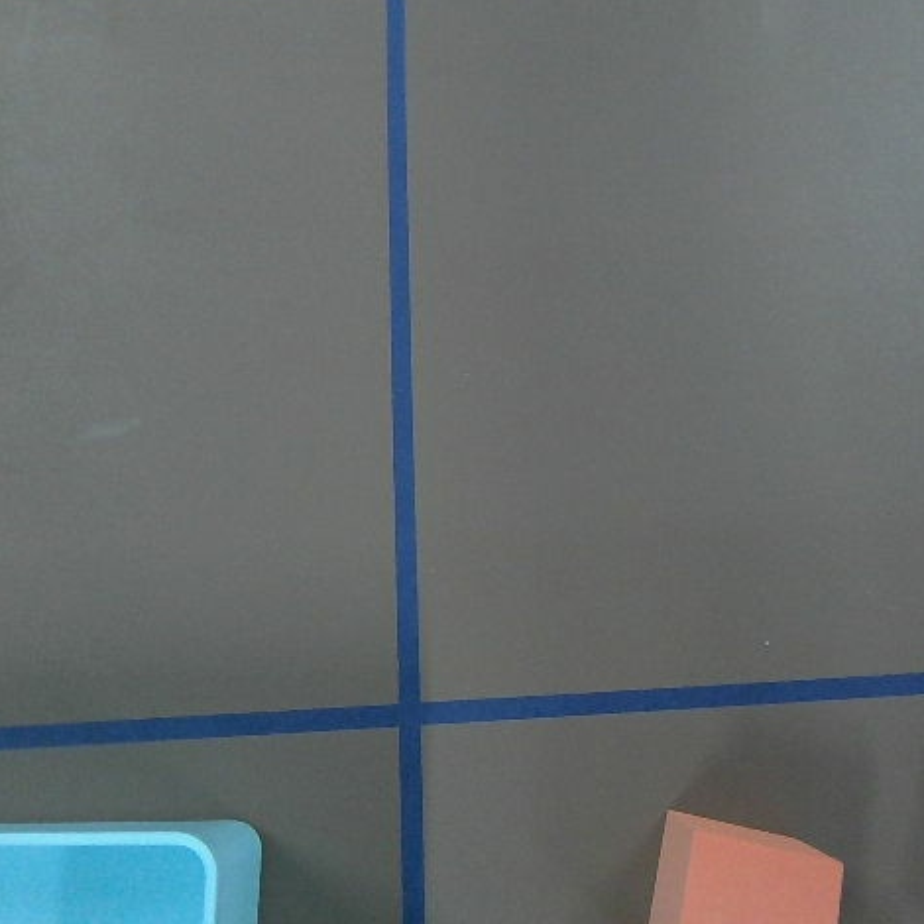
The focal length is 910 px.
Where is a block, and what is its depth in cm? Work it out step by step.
Pixel: (722, 873)
Edge pixels: (658, 867), (840, 884)
Apparent size = sqrt((840 - 658)^2 + (884 - 867)^2) = 183 px
Actual size: about 7.6 cm
Depth = focal length * actual size / apparent size = 910 * 7.6 / 183 = 37.8 cm
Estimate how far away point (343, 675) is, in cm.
42.2
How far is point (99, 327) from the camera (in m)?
0.46
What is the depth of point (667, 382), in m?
0.46
